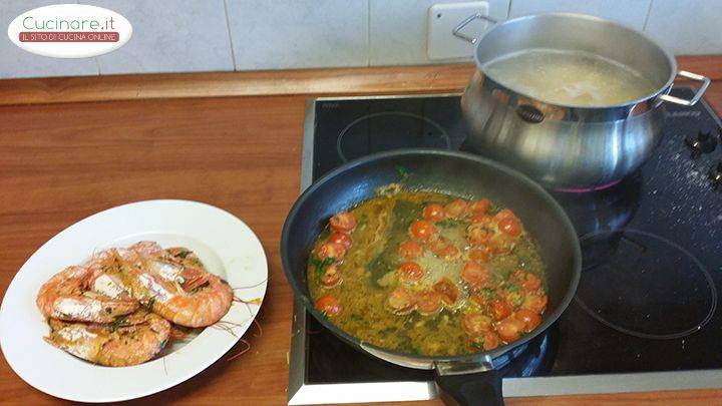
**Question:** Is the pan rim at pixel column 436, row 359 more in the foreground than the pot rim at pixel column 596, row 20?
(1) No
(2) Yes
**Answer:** 2

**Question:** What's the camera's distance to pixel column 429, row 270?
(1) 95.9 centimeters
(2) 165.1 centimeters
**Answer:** 1

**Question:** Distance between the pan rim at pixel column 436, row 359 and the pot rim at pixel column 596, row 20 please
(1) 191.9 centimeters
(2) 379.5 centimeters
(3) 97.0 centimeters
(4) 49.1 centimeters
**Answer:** 4

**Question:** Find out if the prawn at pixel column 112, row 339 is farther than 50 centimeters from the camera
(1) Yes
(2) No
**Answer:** 1

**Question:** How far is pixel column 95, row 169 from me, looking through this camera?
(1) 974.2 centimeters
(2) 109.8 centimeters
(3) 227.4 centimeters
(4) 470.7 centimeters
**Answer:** 2

